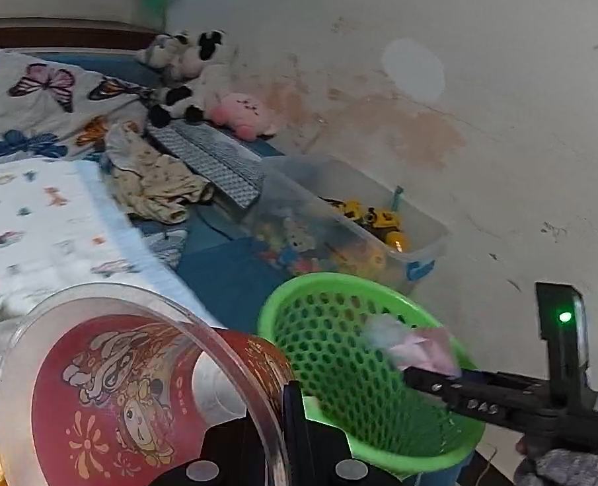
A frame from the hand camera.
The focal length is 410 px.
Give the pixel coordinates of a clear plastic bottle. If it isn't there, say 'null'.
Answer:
null
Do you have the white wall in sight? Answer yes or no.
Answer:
yes
